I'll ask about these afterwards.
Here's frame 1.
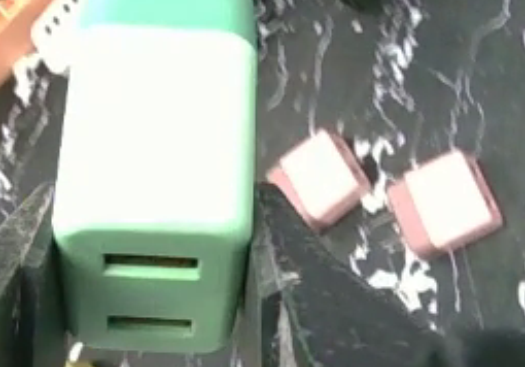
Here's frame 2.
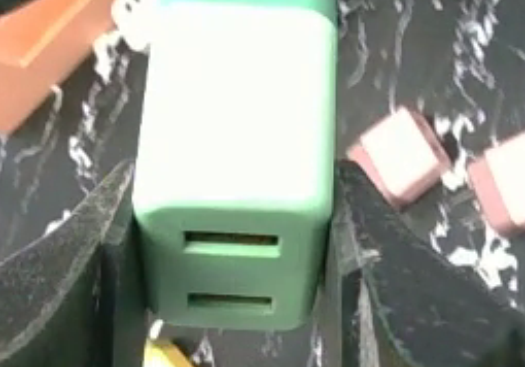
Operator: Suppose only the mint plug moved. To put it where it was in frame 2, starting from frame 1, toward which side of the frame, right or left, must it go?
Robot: right
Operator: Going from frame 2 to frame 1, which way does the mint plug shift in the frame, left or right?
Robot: left
